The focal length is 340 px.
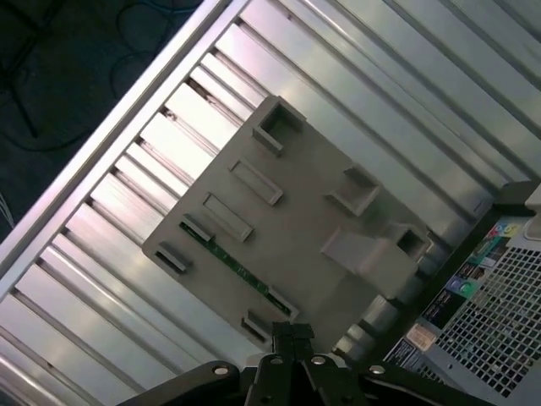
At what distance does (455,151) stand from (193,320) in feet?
1.06

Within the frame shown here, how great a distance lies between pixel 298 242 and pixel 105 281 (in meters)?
0.20

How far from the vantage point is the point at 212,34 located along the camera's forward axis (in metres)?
0.34

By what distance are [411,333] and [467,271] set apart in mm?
82

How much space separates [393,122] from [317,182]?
0.10 metres

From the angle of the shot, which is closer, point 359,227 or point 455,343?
point 455,343

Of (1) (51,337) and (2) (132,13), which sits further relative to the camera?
(2) (132,13)

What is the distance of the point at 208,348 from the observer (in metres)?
0.34

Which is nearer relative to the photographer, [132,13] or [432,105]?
[432,105]

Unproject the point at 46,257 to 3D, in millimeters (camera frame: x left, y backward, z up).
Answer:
(227, -337, -51)

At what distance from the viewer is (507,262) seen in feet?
0.94

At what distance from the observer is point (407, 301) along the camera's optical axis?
34.9cm

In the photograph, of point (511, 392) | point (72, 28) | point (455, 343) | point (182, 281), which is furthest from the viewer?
point (72, 28)

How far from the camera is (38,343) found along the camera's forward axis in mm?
338

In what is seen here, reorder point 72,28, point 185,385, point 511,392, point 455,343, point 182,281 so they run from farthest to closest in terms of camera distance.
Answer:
point 72,28, point 182,281, point 455,343, point 511,392, point 185,385

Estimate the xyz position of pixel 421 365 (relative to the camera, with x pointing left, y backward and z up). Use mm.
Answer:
(-141, -307, -146)

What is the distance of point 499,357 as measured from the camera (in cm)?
23.2

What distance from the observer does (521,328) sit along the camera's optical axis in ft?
0.78

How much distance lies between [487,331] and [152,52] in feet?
3.92

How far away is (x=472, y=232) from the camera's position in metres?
0.34

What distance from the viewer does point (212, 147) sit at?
0.34 m

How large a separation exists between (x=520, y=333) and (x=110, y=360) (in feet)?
1.19

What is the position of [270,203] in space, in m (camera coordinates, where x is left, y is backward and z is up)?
(-0.001, -0.327, 0.004)
